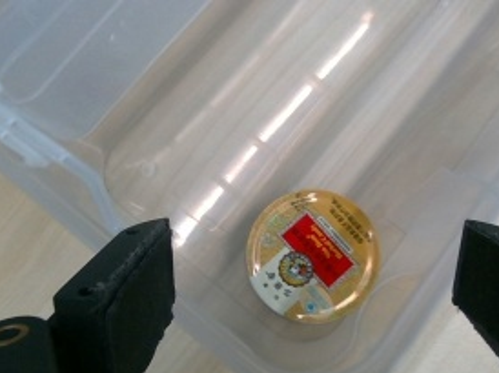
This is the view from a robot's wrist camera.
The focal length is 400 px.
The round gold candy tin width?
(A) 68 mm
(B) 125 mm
(A) 68 mm
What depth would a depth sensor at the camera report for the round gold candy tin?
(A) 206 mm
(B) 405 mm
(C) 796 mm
(A) 206 mm
